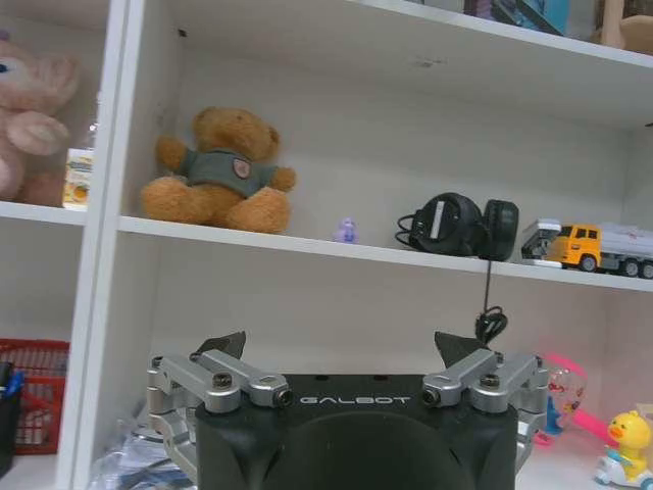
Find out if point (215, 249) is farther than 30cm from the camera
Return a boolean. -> True
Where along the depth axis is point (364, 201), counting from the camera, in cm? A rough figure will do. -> 79cm.
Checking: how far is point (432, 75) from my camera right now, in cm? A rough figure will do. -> 72cm.
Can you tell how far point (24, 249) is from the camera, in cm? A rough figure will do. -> 69cm.
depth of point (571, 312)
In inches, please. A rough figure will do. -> 34in.
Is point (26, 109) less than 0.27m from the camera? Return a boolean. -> False
